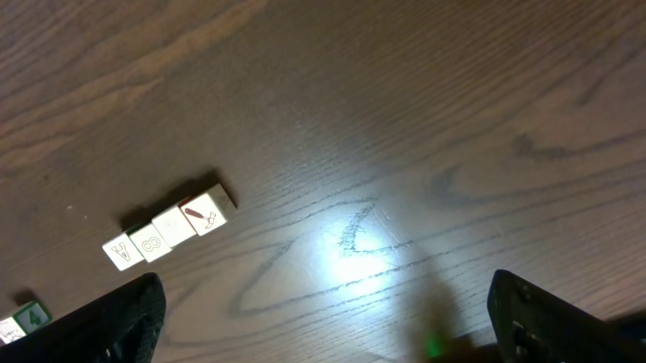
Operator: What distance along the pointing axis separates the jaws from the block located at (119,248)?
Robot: approximately 16.8 centimeters
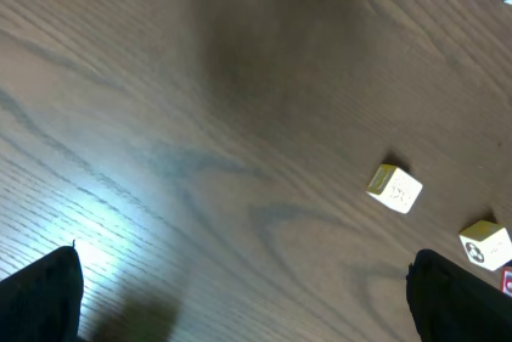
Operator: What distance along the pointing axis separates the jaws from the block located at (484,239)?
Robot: approximately 20.9 centimeters
